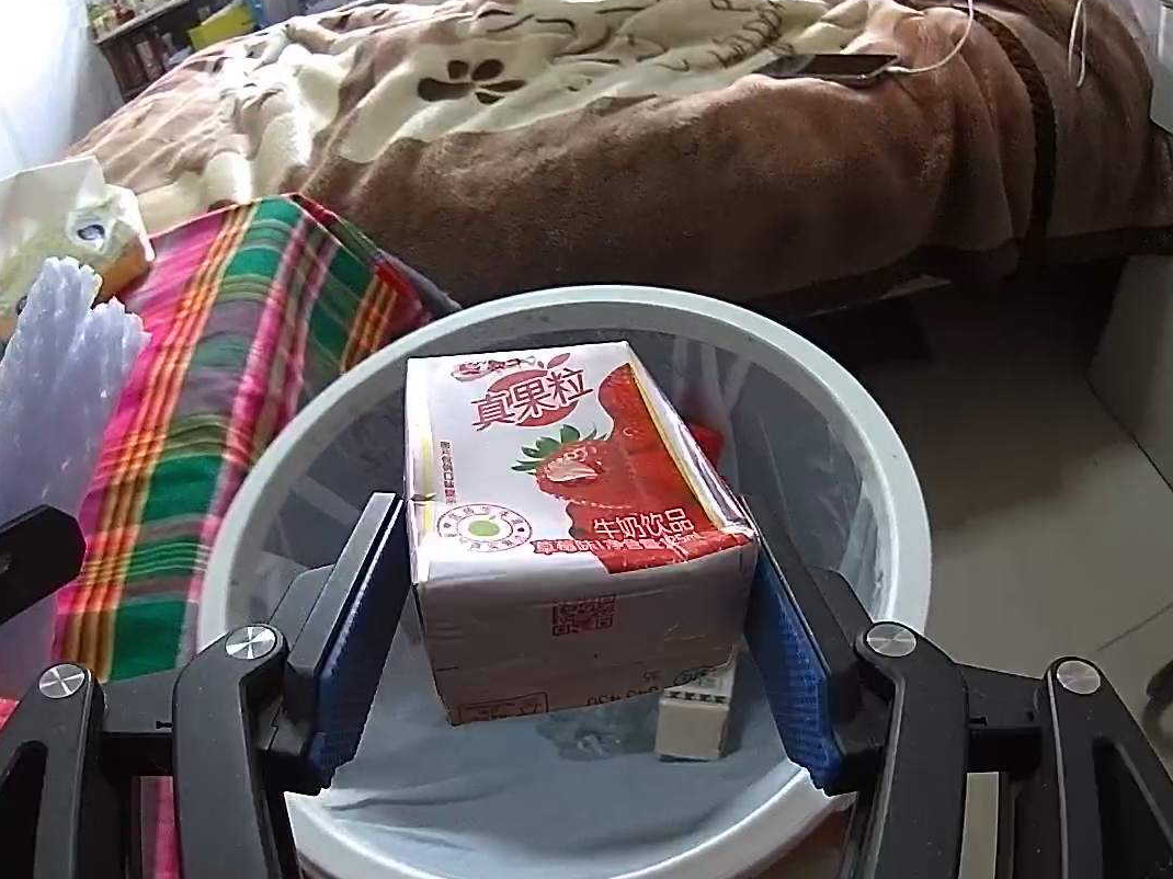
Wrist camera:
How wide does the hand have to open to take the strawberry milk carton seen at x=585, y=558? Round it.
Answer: 2 inches
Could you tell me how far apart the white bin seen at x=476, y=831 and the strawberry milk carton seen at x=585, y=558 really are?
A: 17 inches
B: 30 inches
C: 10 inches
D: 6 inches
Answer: D
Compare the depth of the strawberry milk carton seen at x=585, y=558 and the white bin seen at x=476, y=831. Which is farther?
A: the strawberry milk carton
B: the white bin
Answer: B
